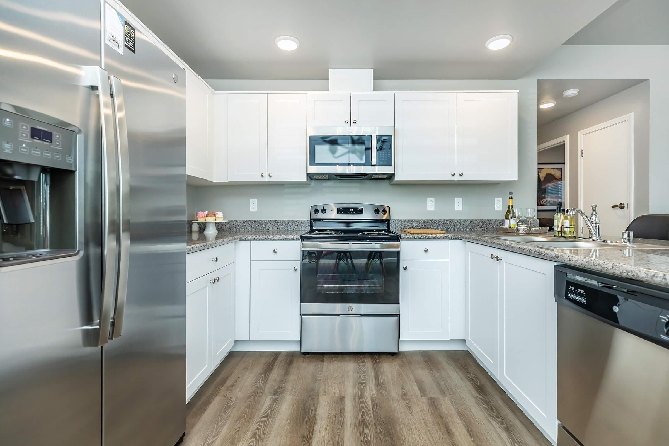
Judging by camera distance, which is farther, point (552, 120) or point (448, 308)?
point (552, 120)

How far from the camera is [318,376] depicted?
1.89 metres

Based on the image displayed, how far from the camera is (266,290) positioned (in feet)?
7.27

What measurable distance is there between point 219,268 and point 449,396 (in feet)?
5.24

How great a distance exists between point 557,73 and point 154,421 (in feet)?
12.8

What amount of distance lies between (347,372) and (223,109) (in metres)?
2.28

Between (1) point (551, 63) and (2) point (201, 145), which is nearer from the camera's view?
(2) point (201, 145)

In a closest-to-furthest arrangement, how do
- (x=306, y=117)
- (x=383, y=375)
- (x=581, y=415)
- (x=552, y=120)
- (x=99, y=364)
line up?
(x=99, y=364) → (x=581, y=415) → (x=383, y=375) → (x=306, y=117) → (x=552, y=120)

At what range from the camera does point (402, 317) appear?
2.23 metres

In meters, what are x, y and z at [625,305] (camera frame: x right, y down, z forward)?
(0.86, 0.24, 0.86)

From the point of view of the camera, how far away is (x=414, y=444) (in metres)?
1.33

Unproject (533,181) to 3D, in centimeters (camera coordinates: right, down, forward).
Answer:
(187, -39, 273)

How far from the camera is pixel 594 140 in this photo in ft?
12.5

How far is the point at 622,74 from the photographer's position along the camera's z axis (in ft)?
9.13

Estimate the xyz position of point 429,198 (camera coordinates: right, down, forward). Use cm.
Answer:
(92, -24, 281)

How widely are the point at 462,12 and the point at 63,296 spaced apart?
2.39 metres

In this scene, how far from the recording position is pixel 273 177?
2510 millimetres

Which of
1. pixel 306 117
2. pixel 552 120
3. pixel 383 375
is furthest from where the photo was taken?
pixel 552 120

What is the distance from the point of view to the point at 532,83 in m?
2.74

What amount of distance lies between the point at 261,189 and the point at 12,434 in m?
2.33

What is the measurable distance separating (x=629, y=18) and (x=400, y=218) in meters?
2.37

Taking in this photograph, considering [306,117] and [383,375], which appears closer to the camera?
[383,375]

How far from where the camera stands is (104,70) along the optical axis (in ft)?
2.79
